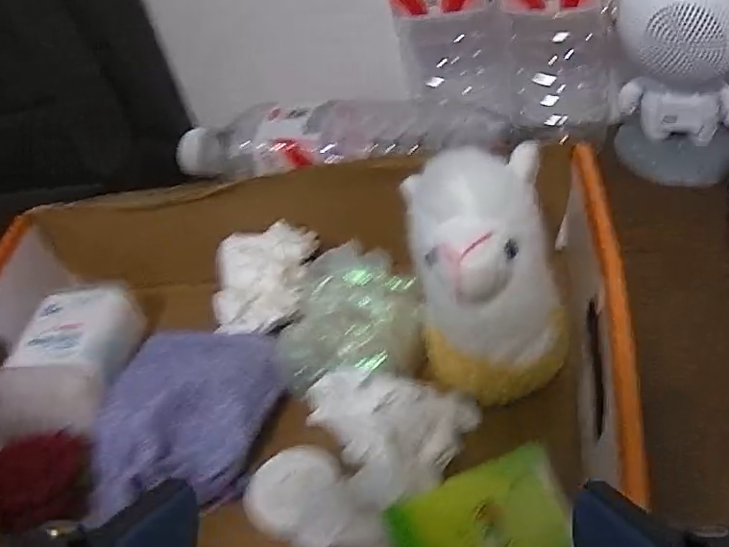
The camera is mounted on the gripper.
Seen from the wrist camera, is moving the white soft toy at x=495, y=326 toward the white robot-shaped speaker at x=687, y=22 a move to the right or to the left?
right
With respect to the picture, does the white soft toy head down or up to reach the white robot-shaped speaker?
up
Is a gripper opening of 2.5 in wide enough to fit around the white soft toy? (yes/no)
Yes
